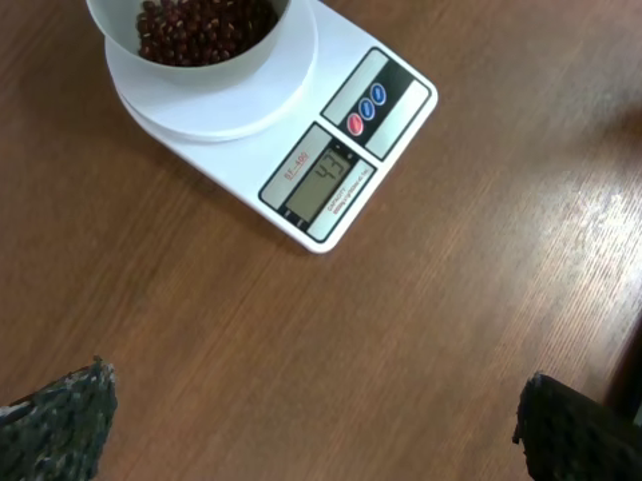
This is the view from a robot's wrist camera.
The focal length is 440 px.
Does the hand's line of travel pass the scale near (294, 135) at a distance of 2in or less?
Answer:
yes
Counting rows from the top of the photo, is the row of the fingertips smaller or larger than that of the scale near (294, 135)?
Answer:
larger
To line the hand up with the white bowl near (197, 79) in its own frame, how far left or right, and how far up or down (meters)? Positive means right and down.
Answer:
(-0.073, -0.046)
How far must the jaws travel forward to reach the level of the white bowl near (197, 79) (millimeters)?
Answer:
196
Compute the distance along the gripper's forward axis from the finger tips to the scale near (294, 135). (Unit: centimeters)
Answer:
23.0
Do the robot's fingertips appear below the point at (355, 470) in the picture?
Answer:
no
